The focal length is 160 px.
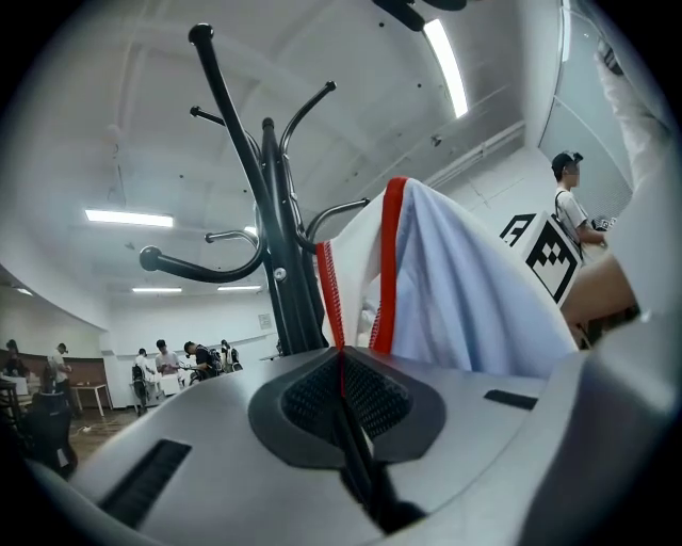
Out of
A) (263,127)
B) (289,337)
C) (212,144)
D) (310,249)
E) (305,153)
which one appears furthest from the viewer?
(305,153)

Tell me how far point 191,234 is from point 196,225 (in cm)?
25.3

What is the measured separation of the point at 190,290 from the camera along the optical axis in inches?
144.70

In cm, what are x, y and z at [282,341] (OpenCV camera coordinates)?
(-5.1, 6.9, 13.7)

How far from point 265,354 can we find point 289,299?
239.06 inches

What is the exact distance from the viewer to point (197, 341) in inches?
134.84

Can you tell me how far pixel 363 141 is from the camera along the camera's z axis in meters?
2.299

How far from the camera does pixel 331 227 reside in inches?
146.05

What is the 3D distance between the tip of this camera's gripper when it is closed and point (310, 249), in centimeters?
9.9

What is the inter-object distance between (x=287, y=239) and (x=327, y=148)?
111.93 inches

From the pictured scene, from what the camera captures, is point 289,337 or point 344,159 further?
point 344,159

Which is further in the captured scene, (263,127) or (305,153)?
(305,153)

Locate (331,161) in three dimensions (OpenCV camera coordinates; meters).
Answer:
(-0.108, -1.863, 2.516)

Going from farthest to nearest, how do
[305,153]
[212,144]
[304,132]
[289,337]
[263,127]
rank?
[305,153], [304,132], [212,144], [263,127], [289,337]

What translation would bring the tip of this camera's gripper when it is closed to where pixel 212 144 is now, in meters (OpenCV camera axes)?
(-1.680, -1.697, 1.376)

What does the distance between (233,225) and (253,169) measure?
3.509 m

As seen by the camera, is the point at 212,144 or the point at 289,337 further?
the point at 212,144

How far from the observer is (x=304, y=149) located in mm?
2153

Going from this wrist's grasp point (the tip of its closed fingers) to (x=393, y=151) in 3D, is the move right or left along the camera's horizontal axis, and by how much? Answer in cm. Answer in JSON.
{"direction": "right", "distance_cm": 106.8}

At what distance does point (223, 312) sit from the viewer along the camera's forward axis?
4320mm

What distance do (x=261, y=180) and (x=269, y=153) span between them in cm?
13.3

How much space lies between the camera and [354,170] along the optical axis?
9.310 ft

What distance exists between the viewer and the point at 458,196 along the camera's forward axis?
2316mm

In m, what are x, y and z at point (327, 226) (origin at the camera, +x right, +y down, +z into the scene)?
(-0.241, -0.946, 3.617)

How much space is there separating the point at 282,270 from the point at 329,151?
9.549ft

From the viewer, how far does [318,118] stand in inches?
69.68
